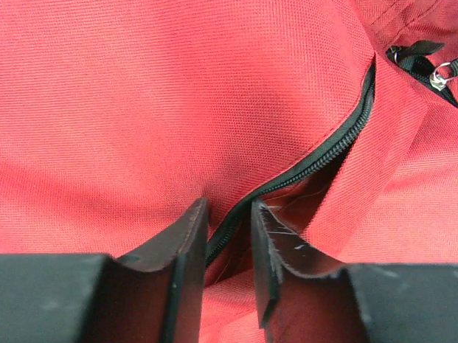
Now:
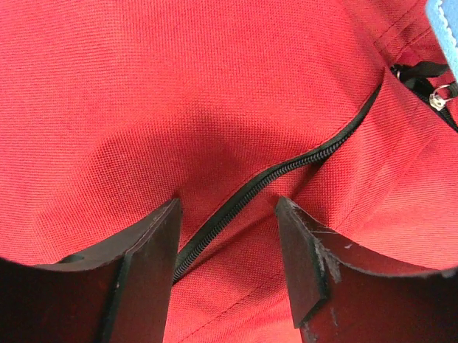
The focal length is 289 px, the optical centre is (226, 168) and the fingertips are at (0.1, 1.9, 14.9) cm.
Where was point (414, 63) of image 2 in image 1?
[411, 43]
